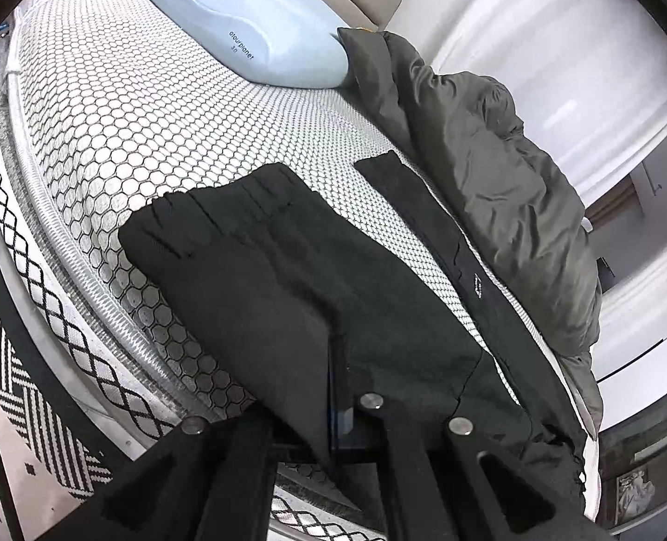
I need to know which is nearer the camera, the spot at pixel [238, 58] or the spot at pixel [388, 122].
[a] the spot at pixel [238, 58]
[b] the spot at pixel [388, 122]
a
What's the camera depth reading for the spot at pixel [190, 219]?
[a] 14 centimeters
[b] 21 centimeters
a
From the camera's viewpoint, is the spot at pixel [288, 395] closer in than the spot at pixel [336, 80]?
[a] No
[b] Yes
b
